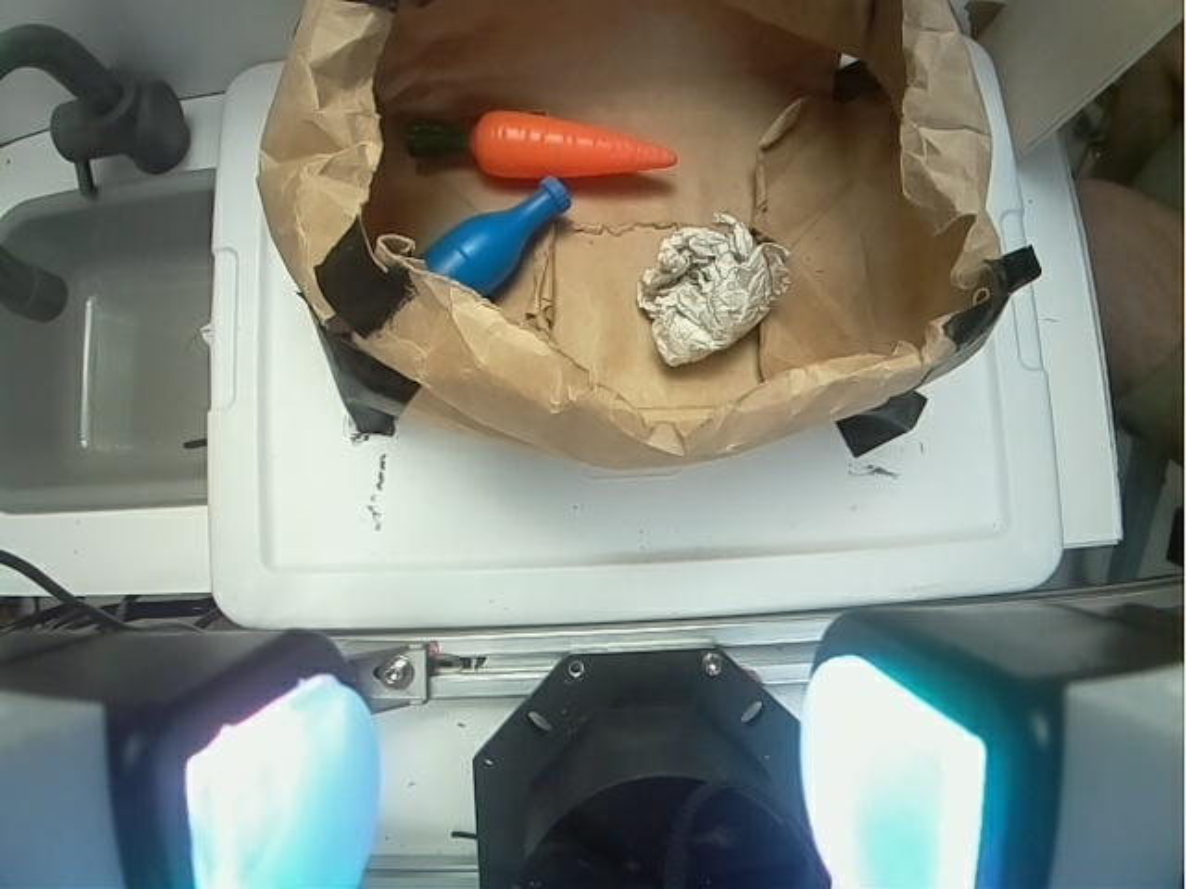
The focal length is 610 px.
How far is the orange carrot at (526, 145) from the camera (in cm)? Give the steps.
Actual size ≈ 12.5 cm
Endpoints: (408, 138), (674, 154)
Size in the image = √((674 − 408)² + (154 − 138)²) = 266 px
Distance from the camera = focal length × actual size / size in the image = 610 × 12.5 / 266 = 28.7 cm
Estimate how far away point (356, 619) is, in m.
0.290
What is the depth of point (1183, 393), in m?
0.313
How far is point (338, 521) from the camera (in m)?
0.297
